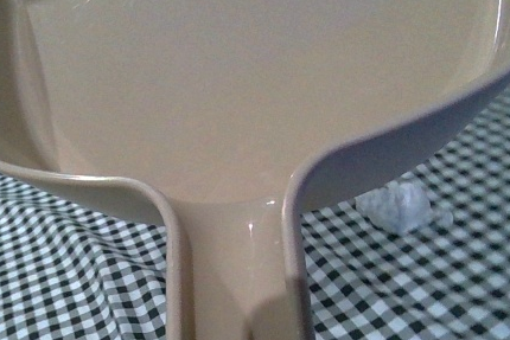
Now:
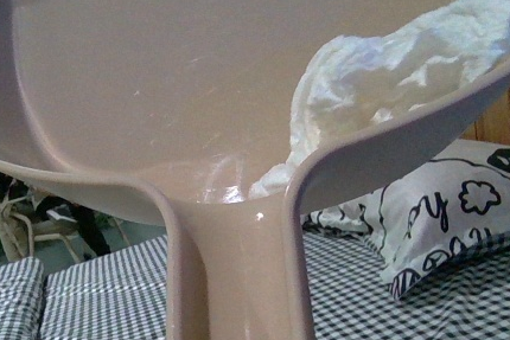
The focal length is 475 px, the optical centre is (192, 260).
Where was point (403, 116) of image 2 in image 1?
moved
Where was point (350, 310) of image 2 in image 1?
hidden
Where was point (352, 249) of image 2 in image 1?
hidden
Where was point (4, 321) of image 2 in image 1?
out of view
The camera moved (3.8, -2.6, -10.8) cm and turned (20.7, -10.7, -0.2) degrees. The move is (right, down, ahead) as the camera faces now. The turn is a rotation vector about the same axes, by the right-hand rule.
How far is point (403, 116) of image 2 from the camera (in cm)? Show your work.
In image 1: it moved, so can't triangulate
Depth by eye ≈ 9.6 cm
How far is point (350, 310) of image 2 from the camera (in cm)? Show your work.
In image 1: hidden, so can't triangulate
Depth by eye ≈ 78.8 cm
